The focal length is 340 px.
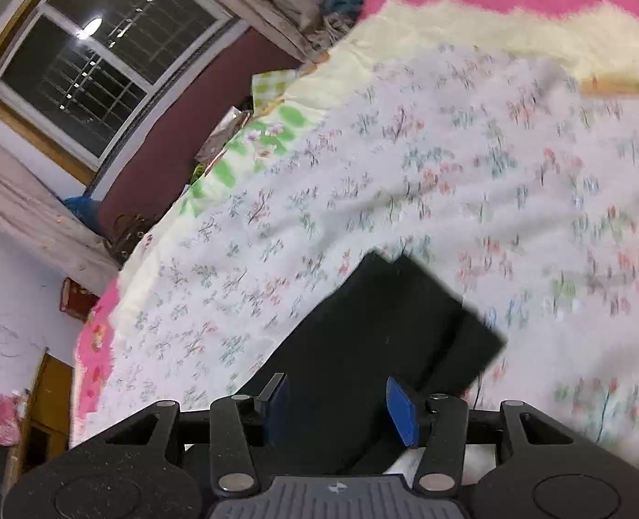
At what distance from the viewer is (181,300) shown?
505 mm

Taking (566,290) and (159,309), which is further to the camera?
(159,309)

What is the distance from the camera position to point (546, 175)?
0.666ft

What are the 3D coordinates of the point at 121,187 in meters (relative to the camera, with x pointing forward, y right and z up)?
(1.759, -1.177, 0.452)

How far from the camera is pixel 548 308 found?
0.155 meters

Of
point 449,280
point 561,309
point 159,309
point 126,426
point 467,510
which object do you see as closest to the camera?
point 467,510

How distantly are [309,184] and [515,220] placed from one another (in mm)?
247

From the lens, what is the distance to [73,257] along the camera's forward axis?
168.9cm

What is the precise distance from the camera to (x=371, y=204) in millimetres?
314

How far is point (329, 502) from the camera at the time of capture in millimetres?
47

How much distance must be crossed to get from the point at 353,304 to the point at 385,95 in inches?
11.48

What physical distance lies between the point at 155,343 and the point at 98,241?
1.633m

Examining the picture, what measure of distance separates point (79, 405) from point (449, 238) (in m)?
0.971

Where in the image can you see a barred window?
(97,76)

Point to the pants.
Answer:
(406, 330)

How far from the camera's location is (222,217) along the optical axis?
49.4cm

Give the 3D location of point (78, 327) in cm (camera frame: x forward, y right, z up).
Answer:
(174.3, -153.7, -37.8)

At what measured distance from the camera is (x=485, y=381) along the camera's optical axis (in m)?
0.160

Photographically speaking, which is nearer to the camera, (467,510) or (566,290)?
(467,510)

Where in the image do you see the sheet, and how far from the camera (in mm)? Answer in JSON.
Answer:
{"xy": [522, 182], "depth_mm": 216}
